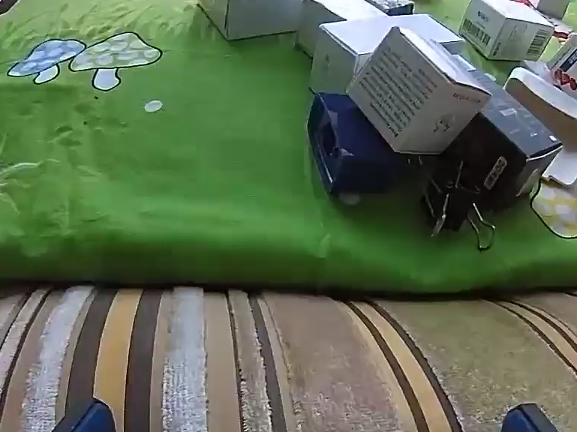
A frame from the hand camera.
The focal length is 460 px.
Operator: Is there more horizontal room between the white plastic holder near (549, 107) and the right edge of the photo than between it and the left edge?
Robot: no
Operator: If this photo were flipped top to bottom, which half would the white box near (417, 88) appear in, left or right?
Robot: right
